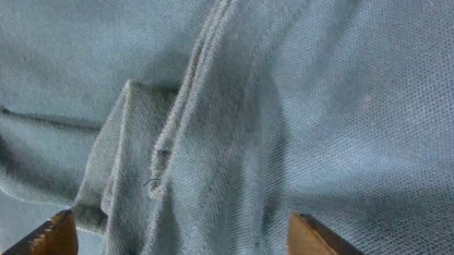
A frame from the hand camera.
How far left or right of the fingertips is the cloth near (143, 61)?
Left 23 mm.

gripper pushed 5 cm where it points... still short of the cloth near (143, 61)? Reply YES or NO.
YES.

